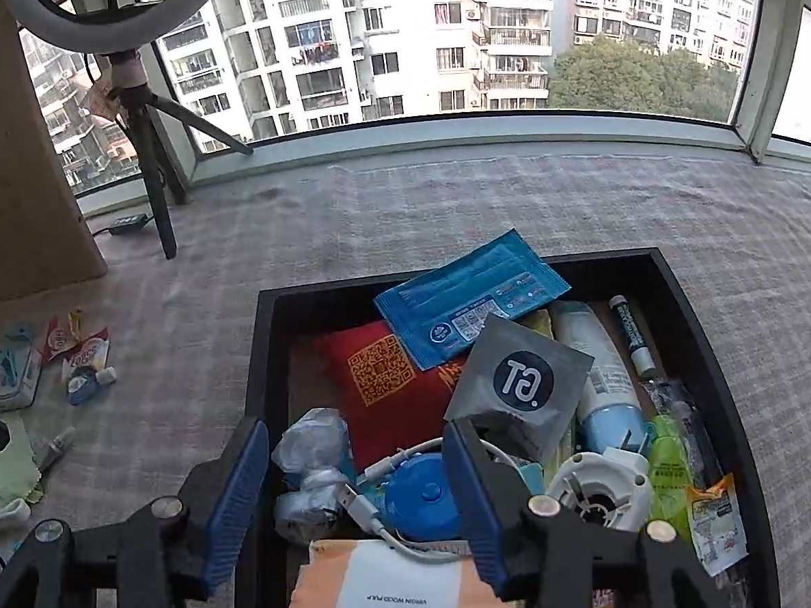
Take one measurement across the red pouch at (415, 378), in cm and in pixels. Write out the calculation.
True size ≈ 7.9 cm
Endpoints: (341, 403), (464, 362)
Size in pixels = √((464 - 341)² + (403 - 362)²) = 130 px
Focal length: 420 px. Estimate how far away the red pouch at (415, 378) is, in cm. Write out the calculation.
Distance = focal length · true size / size in pixels = 420 · 7.9 / 130 = 25.5 cm
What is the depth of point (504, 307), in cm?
26.7
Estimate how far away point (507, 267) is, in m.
0.28
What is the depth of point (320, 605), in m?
0.16
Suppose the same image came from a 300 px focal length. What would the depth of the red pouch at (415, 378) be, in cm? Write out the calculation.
Distance = focal length · true size / size in pixels = 300 · 7.9 / 130 = 18.2 cm
